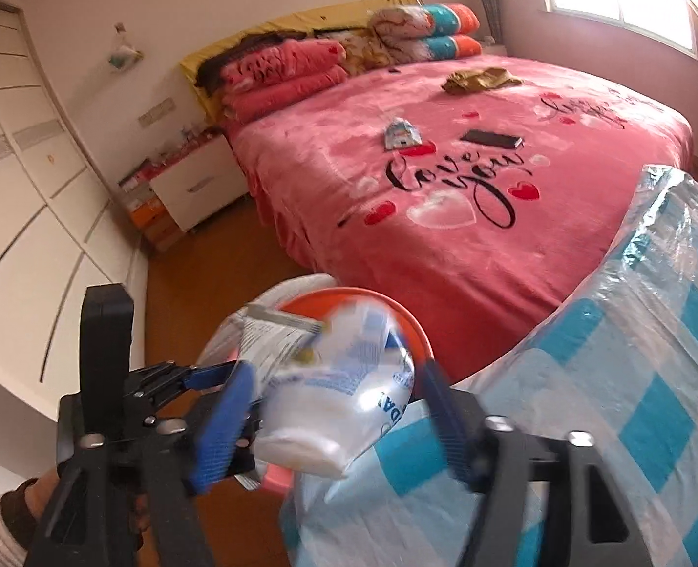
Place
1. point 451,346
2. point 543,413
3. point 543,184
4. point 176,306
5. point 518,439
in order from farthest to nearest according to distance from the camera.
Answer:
1. point 176,306
2. point 543,184
3. point 451,346
4. point 543,413
5. point 518,439

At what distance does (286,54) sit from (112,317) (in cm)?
156.7

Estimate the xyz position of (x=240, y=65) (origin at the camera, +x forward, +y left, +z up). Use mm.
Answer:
(1097, 510, 1051)

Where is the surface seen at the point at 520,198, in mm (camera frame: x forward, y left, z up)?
(390, -260, 129)

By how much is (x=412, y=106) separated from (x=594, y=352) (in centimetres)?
93.0

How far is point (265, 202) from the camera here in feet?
3.35

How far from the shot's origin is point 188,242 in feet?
5.38

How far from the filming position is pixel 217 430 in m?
0.07

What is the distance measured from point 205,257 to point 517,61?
7.071 ft

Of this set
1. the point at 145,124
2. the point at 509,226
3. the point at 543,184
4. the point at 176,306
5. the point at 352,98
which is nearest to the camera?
the point at 509,226

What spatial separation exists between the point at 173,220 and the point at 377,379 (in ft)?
6.18

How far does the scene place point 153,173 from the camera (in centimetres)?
140.4

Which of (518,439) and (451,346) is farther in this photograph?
(451,346)

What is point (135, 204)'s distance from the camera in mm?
1440

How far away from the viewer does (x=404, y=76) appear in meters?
1.18

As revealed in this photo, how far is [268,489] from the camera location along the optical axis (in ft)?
0.67

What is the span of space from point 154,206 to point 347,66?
1.41 m

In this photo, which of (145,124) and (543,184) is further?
(145,124)

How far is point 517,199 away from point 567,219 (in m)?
0.09

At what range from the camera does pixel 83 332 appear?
9.8cm

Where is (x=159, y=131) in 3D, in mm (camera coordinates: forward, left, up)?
(1502, 1230, 1010)

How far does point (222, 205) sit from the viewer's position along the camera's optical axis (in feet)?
5.45

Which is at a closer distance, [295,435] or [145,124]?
[295,435]
